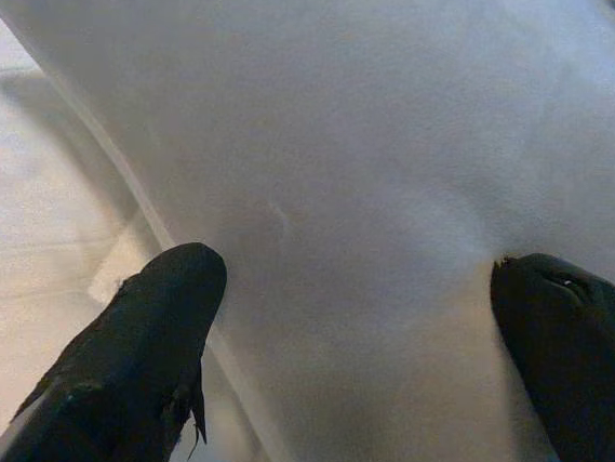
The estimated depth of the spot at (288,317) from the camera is 99 millimetres.
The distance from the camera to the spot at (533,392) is 76 millimetres.
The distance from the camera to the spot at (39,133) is 244 millimetres.
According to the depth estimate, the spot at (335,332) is 96 millimetres from the camera.
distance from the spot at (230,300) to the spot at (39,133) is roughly 202 millimetres
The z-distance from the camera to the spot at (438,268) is 99 millimetres.
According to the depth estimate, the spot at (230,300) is 104 millimetres from the camera.
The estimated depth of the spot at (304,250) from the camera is 103 millimetres.
